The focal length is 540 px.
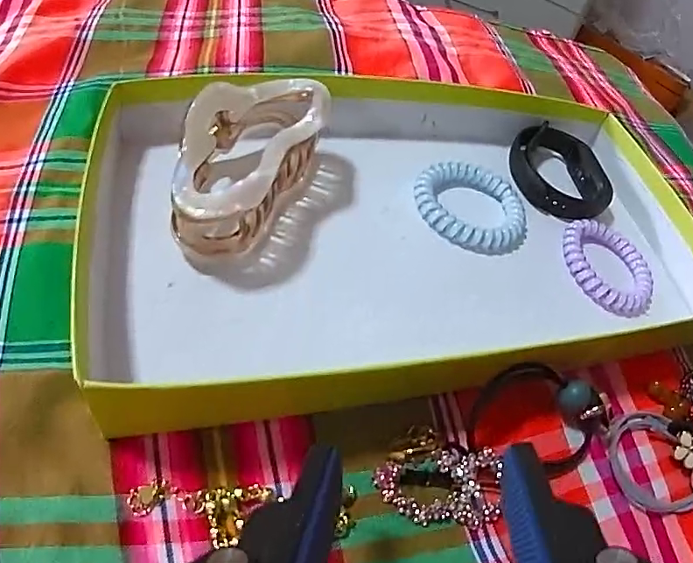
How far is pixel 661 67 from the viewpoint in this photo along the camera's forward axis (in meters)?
1.026

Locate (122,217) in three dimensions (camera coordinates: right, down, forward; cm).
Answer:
(-9.2, -2.7, 20.6)

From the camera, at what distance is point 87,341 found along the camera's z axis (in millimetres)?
148

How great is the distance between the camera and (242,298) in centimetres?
19.4

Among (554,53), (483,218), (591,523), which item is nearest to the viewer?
(591,523)

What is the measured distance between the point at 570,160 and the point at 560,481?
19.1 cm

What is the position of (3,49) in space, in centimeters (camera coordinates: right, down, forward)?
(-22.0, -14.7, 26.5)

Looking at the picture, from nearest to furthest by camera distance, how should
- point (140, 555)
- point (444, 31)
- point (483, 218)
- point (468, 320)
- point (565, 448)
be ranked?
point (140, 555) → point (565, 448) → point (468, 320) → point (483, 218) → point (444, 31)

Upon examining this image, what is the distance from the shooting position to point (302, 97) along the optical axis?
224 millimetres

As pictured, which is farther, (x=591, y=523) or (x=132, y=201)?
(x=132, y=201)

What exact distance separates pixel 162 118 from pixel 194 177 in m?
0.070

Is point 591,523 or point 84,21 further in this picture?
point 84,21

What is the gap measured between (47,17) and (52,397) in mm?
274

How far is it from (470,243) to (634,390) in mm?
99

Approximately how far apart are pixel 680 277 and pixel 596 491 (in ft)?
0.462

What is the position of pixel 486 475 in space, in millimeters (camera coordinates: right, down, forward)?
(47, 66, 171)

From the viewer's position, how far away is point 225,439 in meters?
0.165

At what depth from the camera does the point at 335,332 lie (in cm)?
19.3

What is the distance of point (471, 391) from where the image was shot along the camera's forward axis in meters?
0.190

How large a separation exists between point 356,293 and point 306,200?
0.170 ft

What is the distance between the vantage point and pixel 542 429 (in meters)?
0.188

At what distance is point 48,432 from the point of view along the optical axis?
5.89 inches

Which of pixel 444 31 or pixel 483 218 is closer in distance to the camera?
pixel 483 218
